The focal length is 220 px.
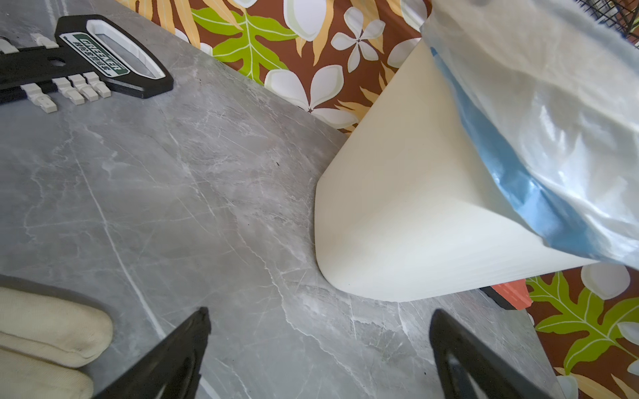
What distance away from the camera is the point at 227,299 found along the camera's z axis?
23.7cm

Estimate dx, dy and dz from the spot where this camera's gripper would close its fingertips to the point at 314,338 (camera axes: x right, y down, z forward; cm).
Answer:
(-0.4, 10.7, 16.9)

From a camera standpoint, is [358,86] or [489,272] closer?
[489,272]

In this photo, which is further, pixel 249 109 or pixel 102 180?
pixel 249 109

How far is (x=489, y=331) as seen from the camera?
1.468 ft

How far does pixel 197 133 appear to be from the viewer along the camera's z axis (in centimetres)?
32.1

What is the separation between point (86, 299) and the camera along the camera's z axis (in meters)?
0.185

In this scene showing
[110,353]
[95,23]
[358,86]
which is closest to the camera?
[110,353]

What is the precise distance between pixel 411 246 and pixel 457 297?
1.154ft

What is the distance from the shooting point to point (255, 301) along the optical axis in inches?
9.86

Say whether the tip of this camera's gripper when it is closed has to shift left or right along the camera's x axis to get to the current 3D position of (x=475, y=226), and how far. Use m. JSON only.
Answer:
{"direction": "right", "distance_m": 0.110}

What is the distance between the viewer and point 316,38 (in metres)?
0.421

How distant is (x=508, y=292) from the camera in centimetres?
47.4

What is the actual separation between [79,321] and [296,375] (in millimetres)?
193

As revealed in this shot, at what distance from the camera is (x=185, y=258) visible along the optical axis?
0.236 meters

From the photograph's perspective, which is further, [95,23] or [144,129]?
[95,23]

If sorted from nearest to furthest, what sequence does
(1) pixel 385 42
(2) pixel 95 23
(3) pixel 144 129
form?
1. (3) pixel 144 129
2. (2) pixel 95 23
3. (1) pixel 385 42

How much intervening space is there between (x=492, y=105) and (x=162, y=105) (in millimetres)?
375

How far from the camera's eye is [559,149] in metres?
0.104

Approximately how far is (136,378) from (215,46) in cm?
52.2

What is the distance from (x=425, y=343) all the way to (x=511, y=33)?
380 millimetres

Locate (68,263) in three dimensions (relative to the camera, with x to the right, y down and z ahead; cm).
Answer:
(-21.2, 5.3, 18.9)

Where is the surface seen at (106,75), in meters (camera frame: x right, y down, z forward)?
(-0.261, -0.141, 0.275)

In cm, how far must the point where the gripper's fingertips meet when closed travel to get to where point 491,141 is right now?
13.3

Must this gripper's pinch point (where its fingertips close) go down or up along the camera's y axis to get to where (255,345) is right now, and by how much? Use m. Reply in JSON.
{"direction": "down", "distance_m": 0.093}

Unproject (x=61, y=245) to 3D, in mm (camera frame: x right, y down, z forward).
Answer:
(-221, 39, 193)

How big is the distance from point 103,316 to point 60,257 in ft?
0.209
